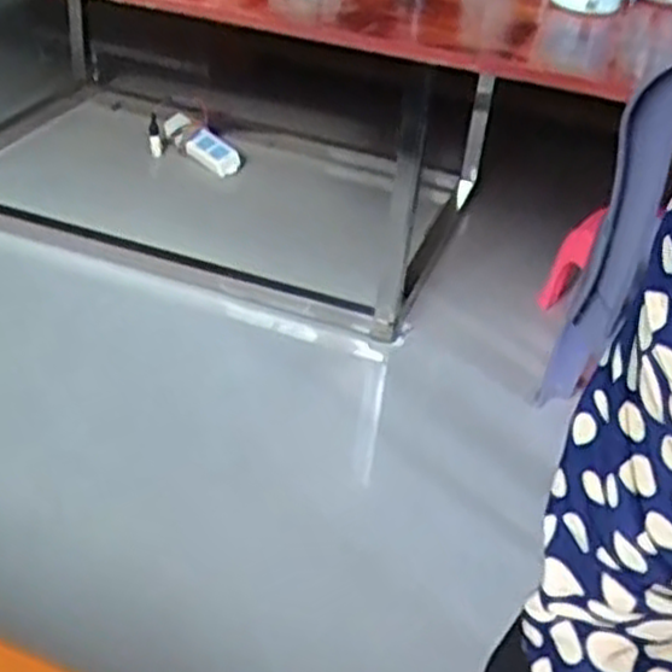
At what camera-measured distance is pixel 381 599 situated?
135.7cm

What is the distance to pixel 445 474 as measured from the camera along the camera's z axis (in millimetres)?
1432

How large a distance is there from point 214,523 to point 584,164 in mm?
1023

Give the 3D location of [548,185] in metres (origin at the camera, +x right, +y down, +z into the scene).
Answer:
(0.415, -0.294, 1.797)

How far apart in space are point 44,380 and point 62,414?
2.17 inches

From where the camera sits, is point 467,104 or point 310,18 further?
point 467,104

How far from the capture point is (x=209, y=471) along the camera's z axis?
1.340 meters

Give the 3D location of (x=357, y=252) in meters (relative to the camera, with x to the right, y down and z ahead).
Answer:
(0.038, -0.144, 1.606)

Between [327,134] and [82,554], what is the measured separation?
3.263 ft

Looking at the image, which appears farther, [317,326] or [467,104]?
[467,104]

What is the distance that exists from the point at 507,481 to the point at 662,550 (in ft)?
3.759

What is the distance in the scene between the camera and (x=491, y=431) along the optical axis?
1.460 meters

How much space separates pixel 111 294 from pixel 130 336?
69 millimetres

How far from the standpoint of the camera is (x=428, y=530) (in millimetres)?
1407

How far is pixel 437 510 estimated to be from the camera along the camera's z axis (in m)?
1.414

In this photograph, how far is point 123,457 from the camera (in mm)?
1306

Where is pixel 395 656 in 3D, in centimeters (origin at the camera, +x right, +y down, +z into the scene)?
(8.4, 45.5, 133.7)

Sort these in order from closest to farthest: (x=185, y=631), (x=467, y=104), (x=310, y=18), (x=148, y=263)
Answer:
(x=310, y=18) → (x=185, y=631) → (x=148, y=263) → (x=467, y=104)

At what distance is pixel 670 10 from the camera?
1221 mm

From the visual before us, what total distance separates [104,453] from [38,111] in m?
0.813

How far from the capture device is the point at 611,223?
2.902ft

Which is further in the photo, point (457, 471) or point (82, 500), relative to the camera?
point (457, 471)

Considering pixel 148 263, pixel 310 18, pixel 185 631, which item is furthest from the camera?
pixel 148 263
